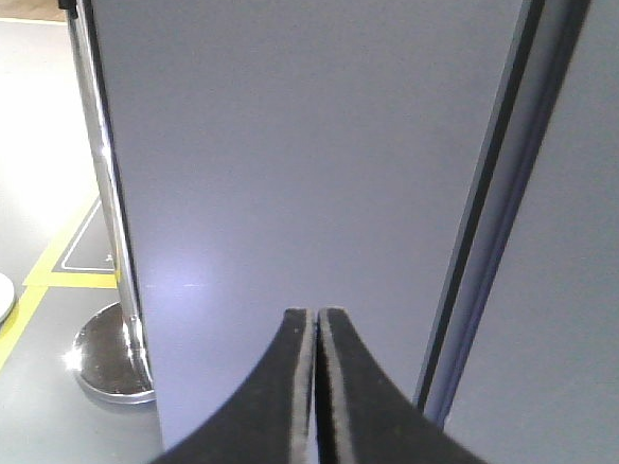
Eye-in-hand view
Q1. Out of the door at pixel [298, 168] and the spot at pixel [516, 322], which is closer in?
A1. The door at pixel [298, 168] is nearer the lens.

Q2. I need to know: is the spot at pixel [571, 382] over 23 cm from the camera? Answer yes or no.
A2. yes

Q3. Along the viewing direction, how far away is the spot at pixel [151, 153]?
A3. Its depth is about 20.7 in.

